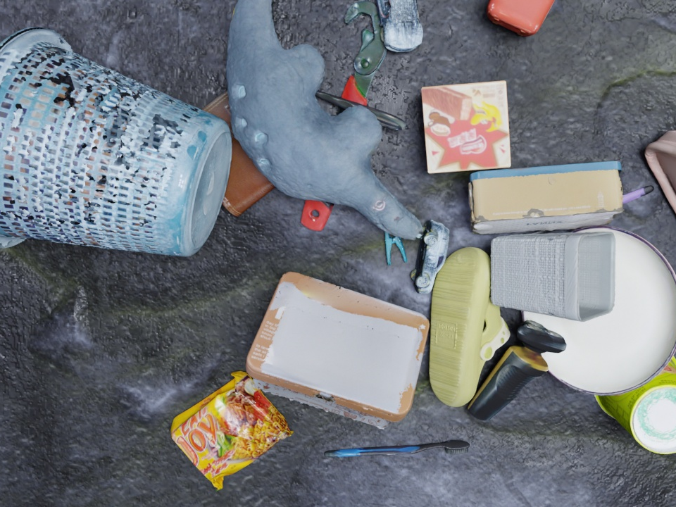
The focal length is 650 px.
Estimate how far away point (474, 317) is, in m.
0.738
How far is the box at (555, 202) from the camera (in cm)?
73.5
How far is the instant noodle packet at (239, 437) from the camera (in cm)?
81.8
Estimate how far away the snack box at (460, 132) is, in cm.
73.2
